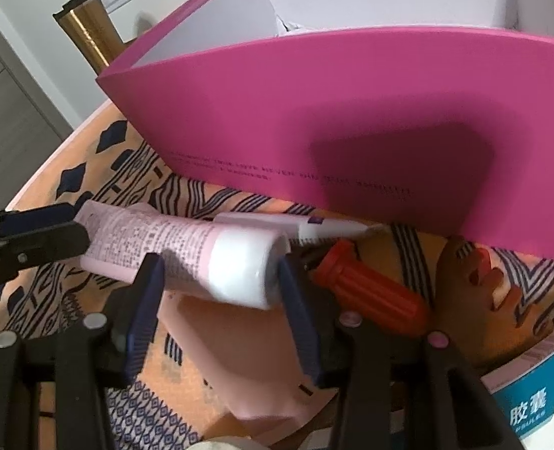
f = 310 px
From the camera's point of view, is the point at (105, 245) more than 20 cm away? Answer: no
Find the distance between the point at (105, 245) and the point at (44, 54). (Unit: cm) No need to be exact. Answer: 123 cm
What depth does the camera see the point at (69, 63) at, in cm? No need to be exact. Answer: 79 cm
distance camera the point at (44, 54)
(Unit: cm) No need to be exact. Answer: 81 cm
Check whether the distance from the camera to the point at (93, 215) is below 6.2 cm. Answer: no
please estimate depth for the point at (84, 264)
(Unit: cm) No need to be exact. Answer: 14 cm
